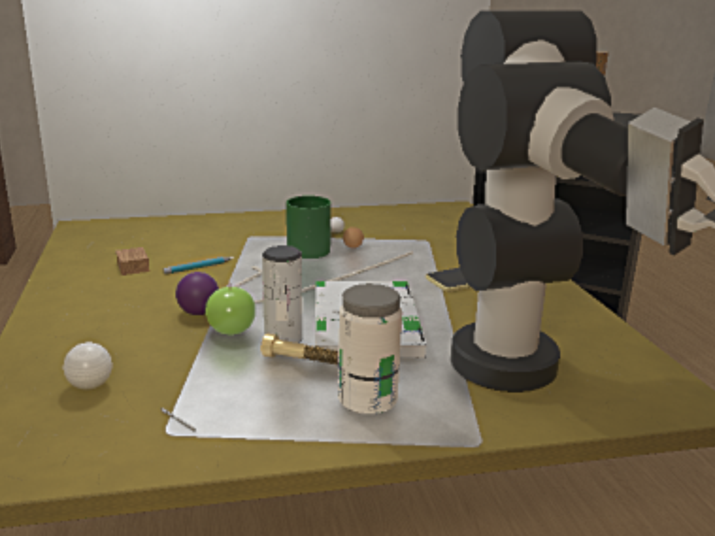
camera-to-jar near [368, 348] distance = 786 mm.
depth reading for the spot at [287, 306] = 936 mm.
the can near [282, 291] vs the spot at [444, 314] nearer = The can near [282, 291].
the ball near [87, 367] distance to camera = 823 mm.
